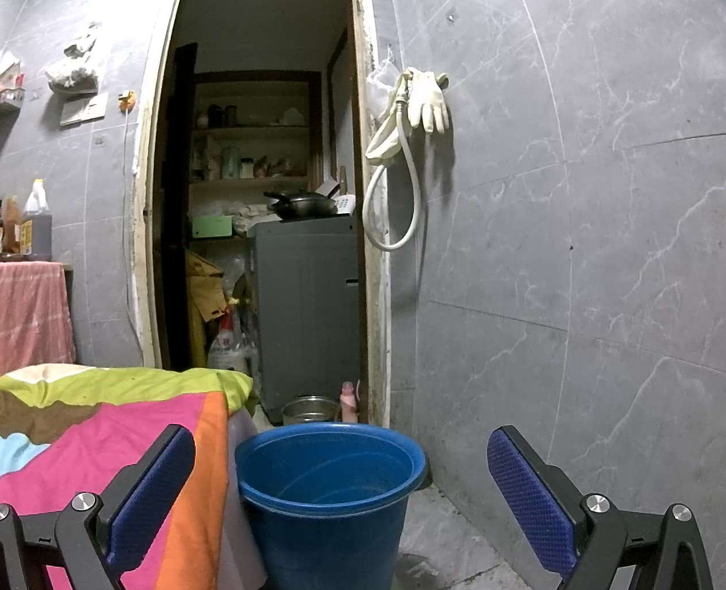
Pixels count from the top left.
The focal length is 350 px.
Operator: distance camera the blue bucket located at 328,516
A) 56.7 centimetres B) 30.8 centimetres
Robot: B
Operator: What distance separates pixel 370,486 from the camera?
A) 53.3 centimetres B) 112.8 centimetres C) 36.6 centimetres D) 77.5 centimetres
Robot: A
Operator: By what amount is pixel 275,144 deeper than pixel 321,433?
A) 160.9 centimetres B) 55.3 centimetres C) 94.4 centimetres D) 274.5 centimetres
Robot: A
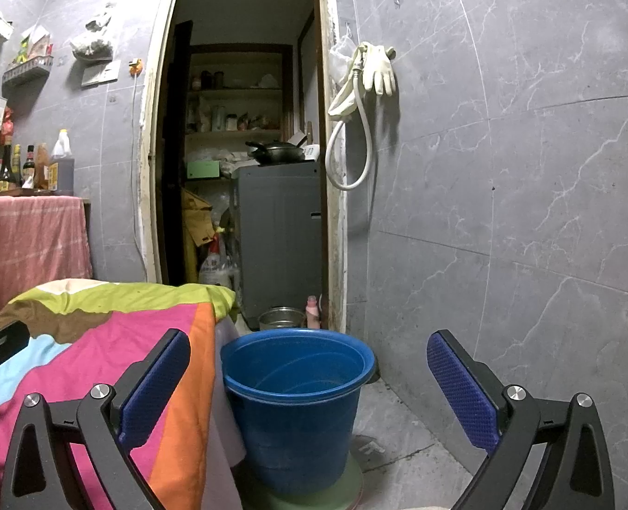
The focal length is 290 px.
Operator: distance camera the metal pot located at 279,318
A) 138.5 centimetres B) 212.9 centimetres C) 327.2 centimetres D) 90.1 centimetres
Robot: A
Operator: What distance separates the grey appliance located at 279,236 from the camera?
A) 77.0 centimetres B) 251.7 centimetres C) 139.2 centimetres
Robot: C
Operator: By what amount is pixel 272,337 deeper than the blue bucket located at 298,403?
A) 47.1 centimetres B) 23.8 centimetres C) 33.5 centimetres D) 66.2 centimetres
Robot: B
